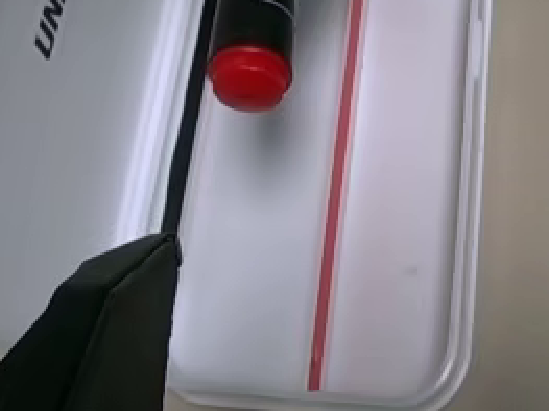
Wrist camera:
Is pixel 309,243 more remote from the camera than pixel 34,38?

yep

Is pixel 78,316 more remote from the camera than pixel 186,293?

nope

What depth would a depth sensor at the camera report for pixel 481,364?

roughly 8.1 inches

